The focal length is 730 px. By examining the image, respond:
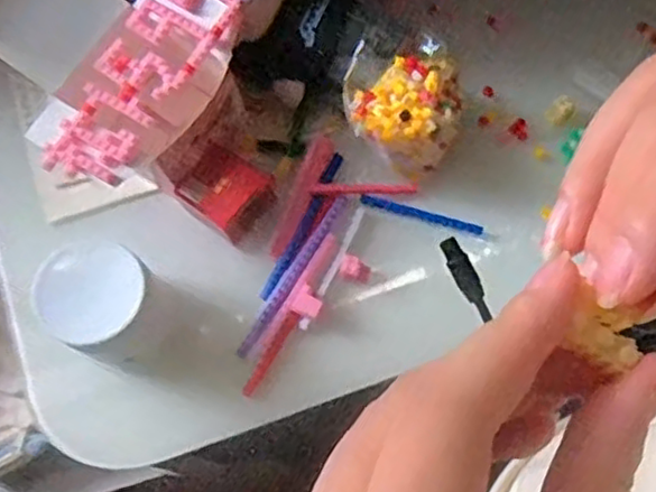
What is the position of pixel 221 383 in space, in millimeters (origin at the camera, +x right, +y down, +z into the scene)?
(-85, 112, 599)

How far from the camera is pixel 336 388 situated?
0.577 metres

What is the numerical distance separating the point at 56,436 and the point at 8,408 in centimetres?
18.4

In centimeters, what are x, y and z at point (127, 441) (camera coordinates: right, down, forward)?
(-15.2, 14.9, 56.9)

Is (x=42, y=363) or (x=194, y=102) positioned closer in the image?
(x=42, y=363)

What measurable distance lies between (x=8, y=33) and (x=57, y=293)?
0.614 ft

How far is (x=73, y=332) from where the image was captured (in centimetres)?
52.2

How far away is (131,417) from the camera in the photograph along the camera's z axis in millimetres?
578

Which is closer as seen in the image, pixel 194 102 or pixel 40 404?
pixel 40 404

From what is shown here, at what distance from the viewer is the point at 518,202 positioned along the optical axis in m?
0.605

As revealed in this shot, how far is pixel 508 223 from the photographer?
1.952 ft

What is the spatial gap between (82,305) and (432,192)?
27.9 centimetres

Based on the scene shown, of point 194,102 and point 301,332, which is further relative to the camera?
point 194,102

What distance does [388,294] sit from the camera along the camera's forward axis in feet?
1.939

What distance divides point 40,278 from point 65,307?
30 millimetres

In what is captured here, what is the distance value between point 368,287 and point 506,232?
123 millimetres

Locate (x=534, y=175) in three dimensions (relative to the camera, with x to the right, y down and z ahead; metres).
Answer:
(0.174, -0.059, 0.608)

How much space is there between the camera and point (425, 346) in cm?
59.2

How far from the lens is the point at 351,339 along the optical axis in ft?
1.912

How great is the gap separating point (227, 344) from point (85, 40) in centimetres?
25.1

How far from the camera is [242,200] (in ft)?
1.909
